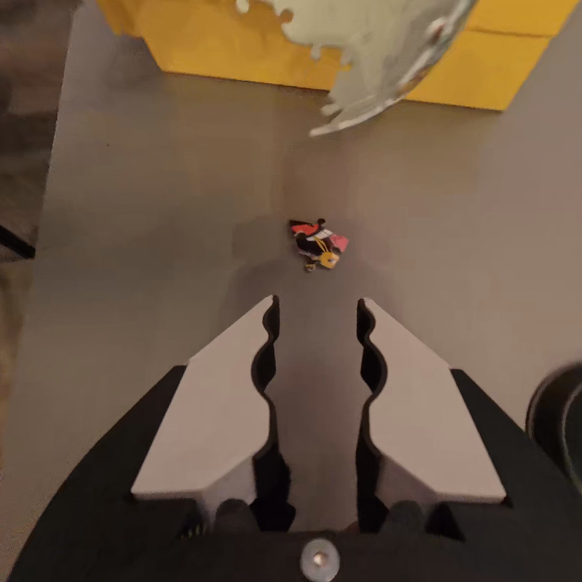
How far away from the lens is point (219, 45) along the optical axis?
0.863 ft

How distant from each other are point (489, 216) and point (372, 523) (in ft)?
0.65

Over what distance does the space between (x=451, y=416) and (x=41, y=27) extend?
214.4 centimetres

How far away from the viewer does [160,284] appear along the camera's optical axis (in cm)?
21.5

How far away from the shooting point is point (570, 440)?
14.1 centimetres

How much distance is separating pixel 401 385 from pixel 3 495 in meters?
0.21

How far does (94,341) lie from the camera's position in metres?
0.20

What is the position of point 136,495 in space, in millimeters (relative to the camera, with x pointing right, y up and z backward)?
(-29, -39, -60)

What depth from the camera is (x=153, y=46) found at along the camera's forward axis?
0.28 m

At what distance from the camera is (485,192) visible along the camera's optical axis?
222mm

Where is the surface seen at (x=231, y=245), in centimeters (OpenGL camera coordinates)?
(-3.7, 2.6, -22.2)

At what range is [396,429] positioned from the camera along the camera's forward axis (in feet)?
0.23

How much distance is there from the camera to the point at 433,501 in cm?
5.6

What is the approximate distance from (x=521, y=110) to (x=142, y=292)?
0.29 metres

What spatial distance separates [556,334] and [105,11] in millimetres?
355

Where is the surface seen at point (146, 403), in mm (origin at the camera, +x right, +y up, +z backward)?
(-35, -29, -82)

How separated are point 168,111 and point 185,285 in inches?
5.83

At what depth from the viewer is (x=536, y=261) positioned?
197 millimetres
